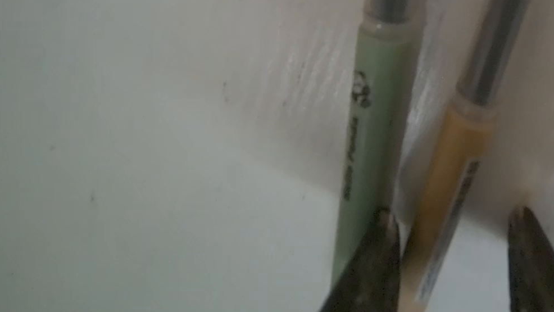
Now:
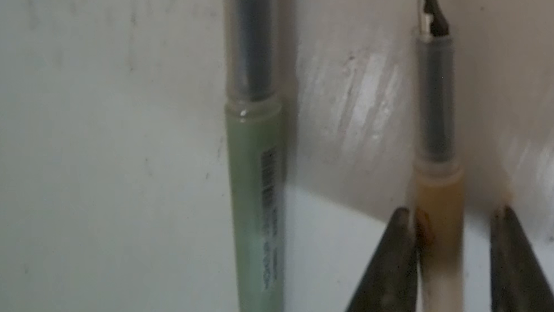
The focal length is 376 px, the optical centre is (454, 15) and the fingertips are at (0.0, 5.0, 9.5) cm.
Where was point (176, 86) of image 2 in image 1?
[264, 5]
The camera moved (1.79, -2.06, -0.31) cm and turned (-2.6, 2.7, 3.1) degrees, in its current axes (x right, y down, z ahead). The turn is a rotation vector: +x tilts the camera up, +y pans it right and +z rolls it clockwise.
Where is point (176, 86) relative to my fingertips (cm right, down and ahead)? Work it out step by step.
In image 1: (264, 5)
Lens distortion: small
With the camera's turn undone = (264, 5) rotated by (2.6, -2.7, -3.1) degrees = (240, -2)
Parallax in y = -2 − 86 = -88 px
Pixels from centre = -2 − 15 = -17 px
Depth = (focal length × move down − pixels from centre × move ahead) ÷ parallax = (376 × (-2.06) − (-17) × (-0.31)) ÷ (-88) = (-774.56 − 5.27) ÷ (-88) = -779.83 ÷ (-88) = 8.9 cm
Right of the camera = (x − centre x) × depth ÷ focal length = (176 − 454) × 8.9 ÷ 376 = -6.6 cm
Down from the camera = (y − centre y) × depth ÷ focal length = (86 − 15) × 8.9 ÷ 376 = 1.7 cm
Offset = (right, down, depth) − fingertips = (-6.6, 1.7, 8.9) − (0.0, 5.0, 9.5) = (-6.6, -3.3, -0.6) cm
Between the fingers? no
